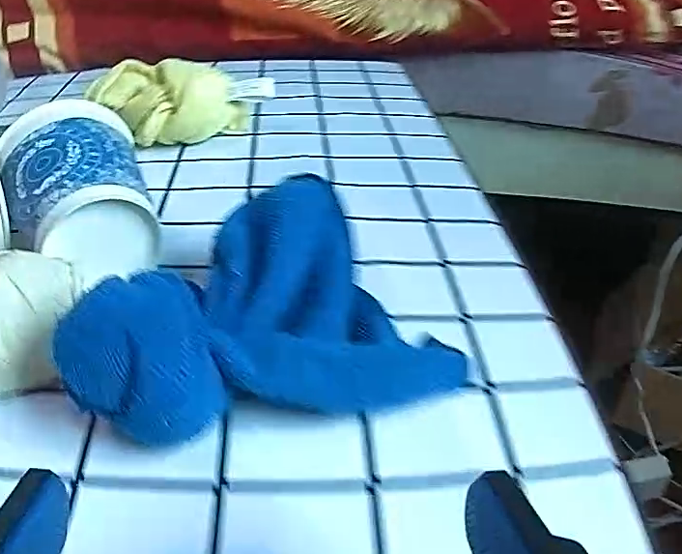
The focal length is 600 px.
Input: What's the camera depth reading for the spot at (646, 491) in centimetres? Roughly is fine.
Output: 63
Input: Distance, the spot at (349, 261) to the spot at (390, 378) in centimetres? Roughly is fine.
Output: 4
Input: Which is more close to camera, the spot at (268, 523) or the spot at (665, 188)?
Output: spot at (268, 523)
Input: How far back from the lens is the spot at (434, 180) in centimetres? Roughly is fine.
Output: 34
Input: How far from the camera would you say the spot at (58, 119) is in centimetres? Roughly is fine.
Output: 24
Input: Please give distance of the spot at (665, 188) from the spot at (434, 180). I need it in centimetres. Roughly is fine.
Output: 57
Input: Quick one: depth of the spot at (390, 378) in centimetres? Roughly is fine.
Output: 19
